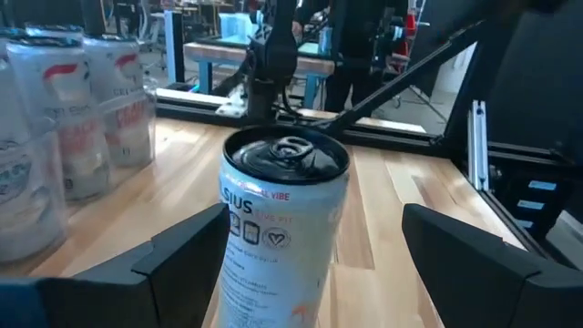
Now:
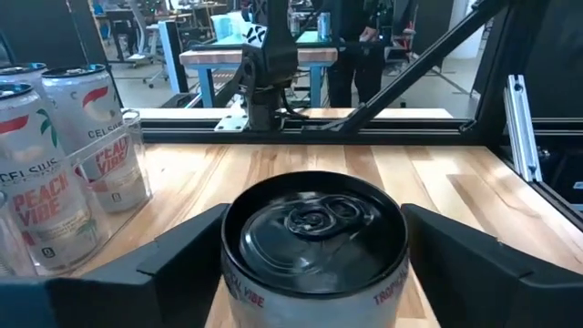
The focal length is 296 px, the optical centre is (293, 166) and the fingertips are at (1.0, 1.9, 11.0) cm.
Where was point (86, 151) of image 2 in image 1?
[111, 104]
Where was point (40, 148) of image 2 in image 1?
[80, 93]
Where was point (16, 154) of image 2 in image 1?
[61, 94]
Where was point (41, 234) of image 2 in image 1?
[67, 166]
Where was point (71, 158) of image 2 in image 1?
[100, 107]
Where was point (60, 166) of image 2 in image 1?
[91, 111]
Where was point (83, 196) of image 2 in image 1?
[103, 142]
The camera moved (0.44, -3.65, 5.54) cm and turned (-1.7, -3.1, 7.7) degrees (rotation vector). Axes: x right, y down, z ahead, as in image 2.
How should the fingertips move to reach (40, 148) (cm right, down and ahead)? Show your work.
Match in image 1: (80, 93)
Lens distortion: small
With the camera's turn undone = (80, 93) rotated by (1.7, 3.1, -7.7) degrees = (94, 114)
Shift in x = 94 - 40 = 54 px
Pixels from centre = 94 - 293 = -199 px
Depth = (focal length * move right - pixels from centre * move ahead) / shift = (296 * 0.44 - (-199) * 5.54) / 54 = (130.24 - (-1102.46)) / 54 = 1232.7 / 54 = 22.8 cm
Right of the camera ~ -19.8 cm
Down from the camera ~ -1.4 cm
Offset = (right, down, depth) - fingertips = (-19.8, -1.4, 22.8) - (1.0, 1.9, 11.0) = (-20.8, -3.3, 11.8) cm
Would the fingertips close on that exact spot? no
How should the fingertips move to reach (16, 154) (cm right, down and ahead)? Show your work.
Match in image 1: (61, 94)
Lens distortion: small
With the camera's turn undone = (61, 94) rotated by (1.7, 3.1, -7.7) degrees = (77, 117)
Shift in x = 77 - 16 = 61 px
Pixels from centre = 77 - 293 = -216 px
Depth = (focal length * move right - pixels from centre * move ahead) / shift = (296 * 0.44 - (-216) * 5.54) / 61 = (130.24 - (-1196.64)) / 61 = 1326.88 / 61 = 21.8 cm
Right of the camera ~ -20.7 cm
Down from the camera ~ -0.9 cm
Offset = (right, down, depth) - fingertips = (-20.7, -0.9, 21.8) - (1.0, 1.9, 11.0) = (-21.7, -2.8, 10.8) cm
Would the fingertips close on that exact spot? no
